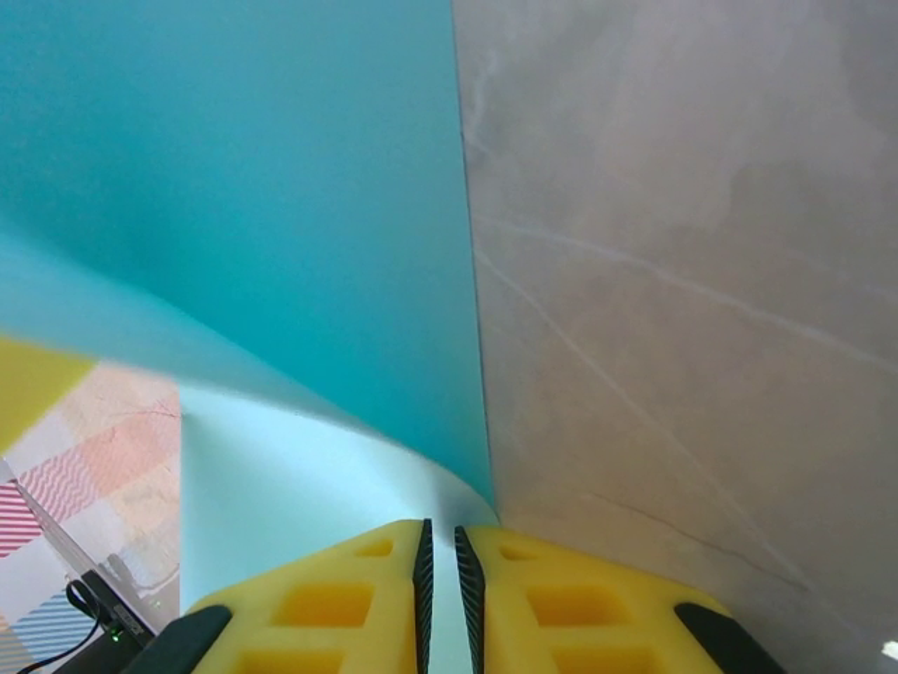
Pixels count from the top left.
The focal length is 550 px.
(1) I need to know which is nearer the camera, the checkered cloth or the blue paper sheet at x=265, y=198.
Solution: the blue paper sheet
